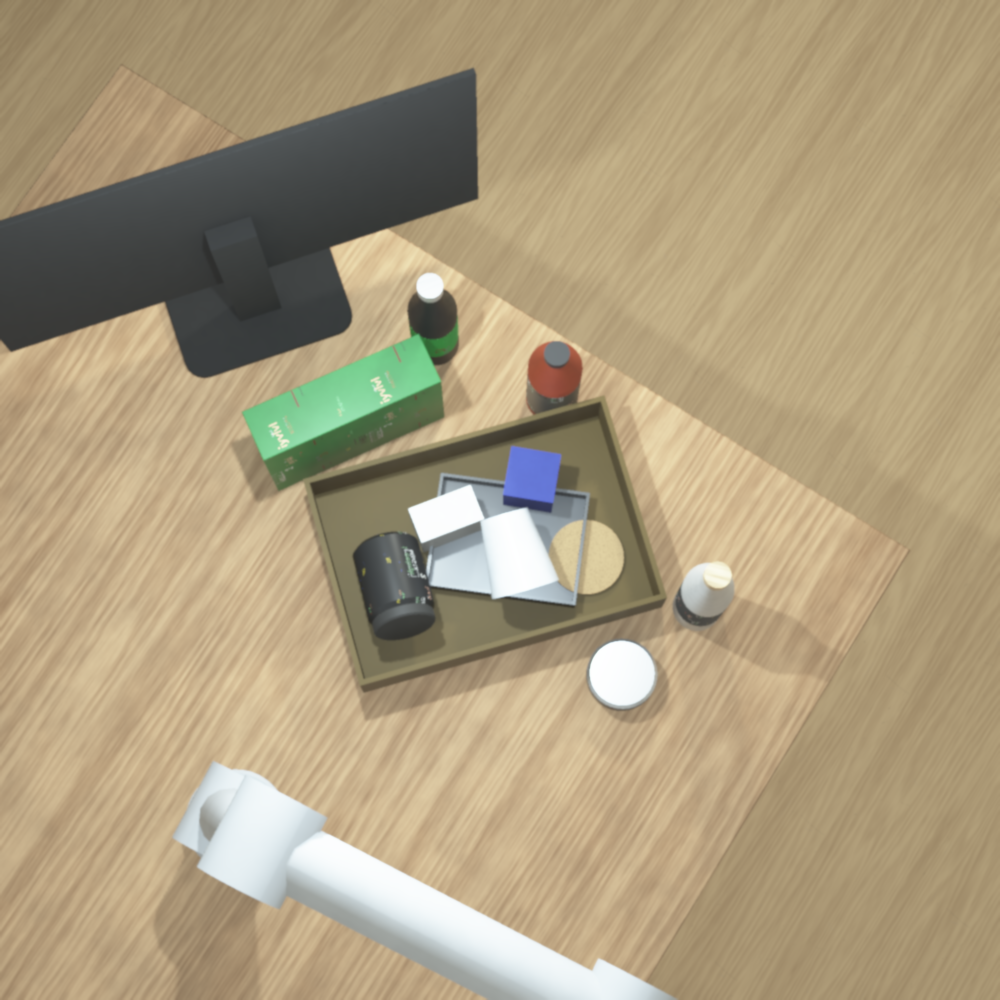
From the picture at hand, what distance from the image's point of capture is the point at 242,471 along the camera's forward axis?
2.468 m

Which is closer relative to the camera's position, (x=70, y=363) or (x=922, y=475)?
(x=70, y=363)

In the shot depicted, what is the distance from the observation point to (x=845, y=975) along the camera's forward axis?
10.569 feet

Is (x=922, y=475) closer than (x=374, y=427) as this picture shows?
No

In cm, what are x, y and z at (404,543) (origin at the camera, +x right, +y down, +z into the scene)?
(-11.4, 5.2, 237.1)

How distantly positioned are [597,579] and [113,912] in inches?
27.73

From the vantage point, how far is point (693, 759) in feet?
7.865

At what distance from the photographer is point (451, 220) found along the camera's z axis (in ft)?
11.435

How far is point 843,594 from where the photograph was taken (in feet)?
8.004

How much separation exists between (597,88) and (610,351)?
1.602 ft

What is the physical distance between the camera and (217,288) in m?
2.507

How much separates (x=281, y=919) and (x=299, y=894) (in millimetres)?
487

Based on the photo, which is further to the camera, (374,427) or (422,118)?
(374,427)

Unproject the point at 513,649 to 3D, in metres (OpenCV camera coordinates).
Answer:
(0.016, 0.183, 2.419)

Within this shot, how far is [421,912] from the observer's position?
1.892 metres

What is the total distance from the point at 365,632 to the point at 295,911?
0.344m

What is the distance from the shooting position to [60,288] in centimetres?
226.0
